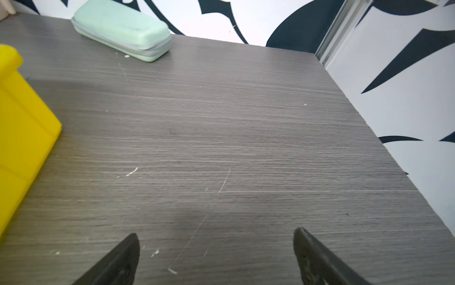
In the image, to move the pale green case seen at (108, 22) to the yellow bin seen at (30, 127), is the direction down or up? Answer: down
In the picture, do the jaws of the gripper sit to the left or to the right of the pale green case seen at (108, 22)? Answer: right
On which side of the yellow bin seen at (30, 127) does the gripper appear in the picture, right or left? Answer: right
Quick one: is the yellow bin seen at (30, 127) farther from the lens than the pale green case seen at (108, 22), or closer? Answer: closer
